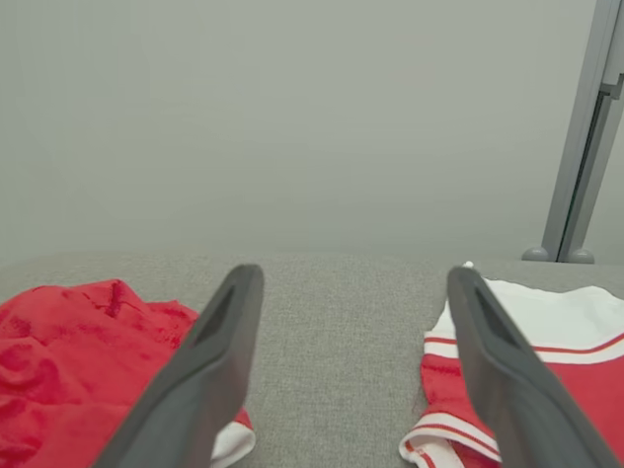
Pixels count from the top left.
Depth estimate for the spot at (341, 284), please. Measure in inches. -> 15 inches
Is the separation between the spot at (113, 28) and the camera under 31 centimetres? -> no
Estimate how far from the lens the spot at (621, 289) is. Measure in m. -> 0.37 metres
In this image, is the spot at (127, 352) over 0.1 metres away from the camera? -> yes
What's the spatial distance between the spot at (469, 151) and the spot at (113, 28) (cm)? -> 50 centimetres
